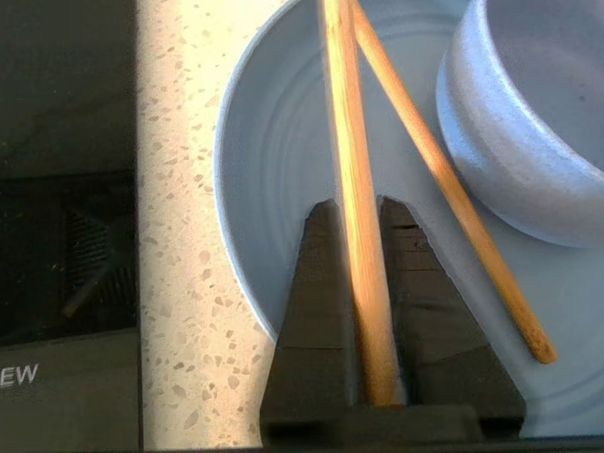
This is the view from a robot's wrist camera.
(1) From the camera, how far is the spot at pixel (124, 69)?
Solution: Approx. 6.4 inches.
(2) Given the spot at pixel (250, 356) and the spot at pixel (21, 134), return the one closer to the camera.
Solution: The spot at pixel (250, 356).
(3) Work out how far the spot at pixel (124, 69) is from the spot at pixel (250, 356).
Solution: Approx. 4.7 inches.
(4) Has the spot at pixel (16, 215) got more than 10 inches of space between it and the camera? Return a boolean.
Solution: False
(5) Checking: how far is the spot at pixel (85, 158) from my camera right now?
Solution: Approx. 5.9 inches.
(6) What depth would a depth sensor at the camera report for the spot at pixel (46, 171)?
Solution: Approx. 5.9 inches.
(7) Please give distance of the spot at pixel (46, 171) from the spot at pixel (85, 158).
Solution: Approx. 0.5 inches.
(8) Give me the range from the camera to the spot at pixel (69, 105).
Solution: Approx. 6.2 inches.
